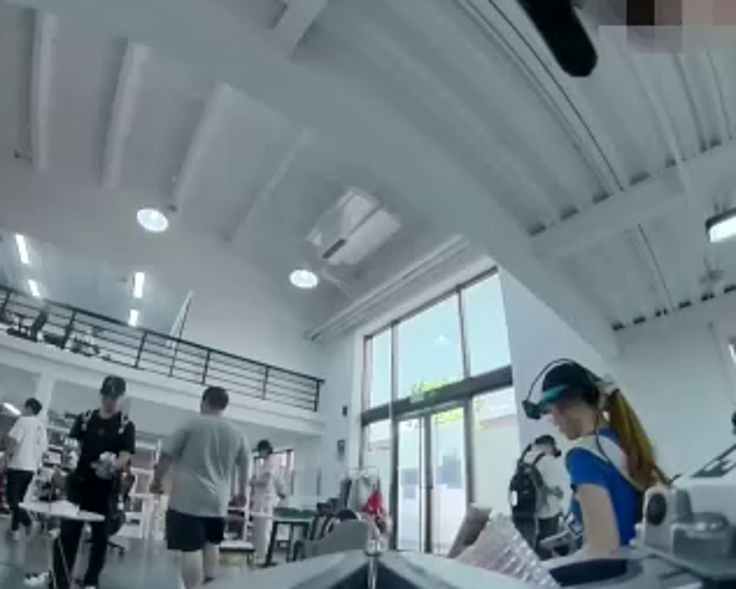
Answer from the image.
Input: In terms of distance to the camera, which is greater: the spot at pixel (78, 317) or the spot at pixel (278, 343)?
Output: the spot at pixel (278, 343)
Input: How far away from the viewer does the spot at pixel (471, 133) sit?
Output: 1.73 meters
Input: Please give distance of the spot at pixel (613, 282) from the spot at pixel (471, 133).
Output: 1.80 meters
